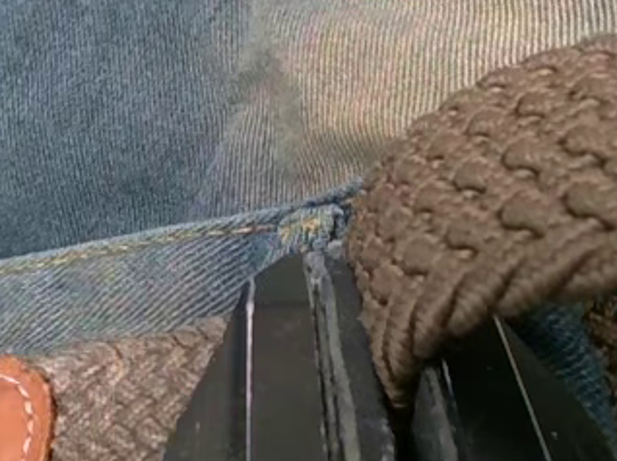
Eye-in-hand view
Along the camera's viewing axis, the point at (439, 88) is 10.7 centimetres out.
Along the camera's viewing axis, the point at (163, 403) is 9.6 centimetres out.
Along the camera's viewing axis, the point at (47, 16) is 14.0 centimetres out.
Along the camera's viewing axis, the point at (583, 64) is 6.9 centimetres out.
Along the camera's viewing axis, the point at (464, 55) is 10.8 centimetres out.
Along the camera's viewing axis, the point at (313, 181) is 11.3 centimetres out.
